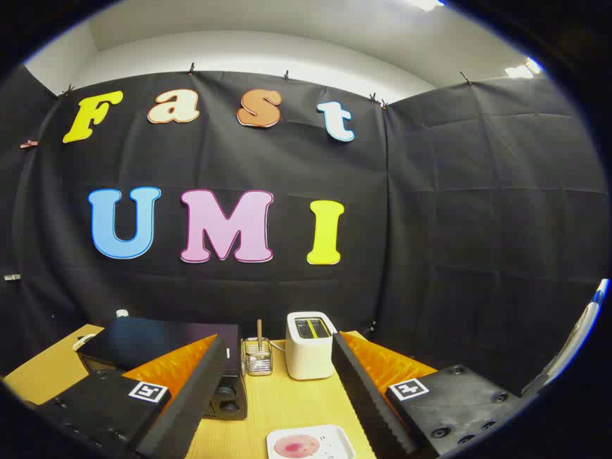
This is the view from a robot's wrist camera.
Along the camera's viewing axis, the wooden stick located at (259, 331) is 0.639m out.
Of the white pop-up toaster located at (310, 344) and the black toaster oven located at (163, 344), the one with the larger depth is the white pop-up toaster.
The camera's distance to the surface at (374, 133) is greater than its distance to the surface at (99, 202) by 0.529m.
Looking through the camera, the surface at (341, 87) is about 1.185m away.
